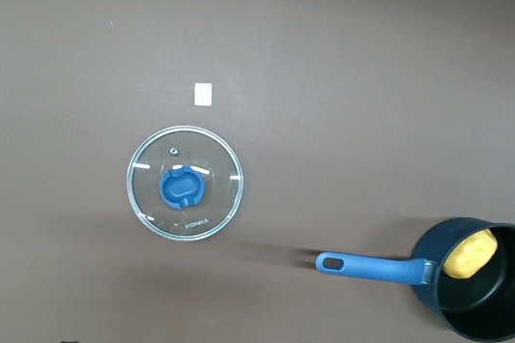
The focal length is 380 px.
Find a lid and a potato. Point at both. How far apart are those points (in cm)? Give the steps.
Lid: pixel (186, 184), depth ≈ 51.7 cm
Potato: pixel (469, 253), depth ≈ 52.7 cm
Offset across the image ≈ 41.1 cm
Depth offset = 52.7 - 51.7 = 1.0 cm
Total distance = sqrt(offset across the image^2 + depth offset^2) = sqrt(41.1^2 + 1.0^2) = 41.1 cm
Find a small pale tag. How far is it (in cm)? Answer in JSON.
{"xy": [204, 94], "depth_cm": 53.9}
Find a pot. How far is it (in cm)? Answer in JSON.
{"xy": [483, 282], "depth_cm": 57.8}
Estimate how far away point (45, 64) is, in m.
0.53
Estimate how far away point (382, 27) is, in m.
0.53
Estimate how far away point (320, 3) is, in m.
0.52
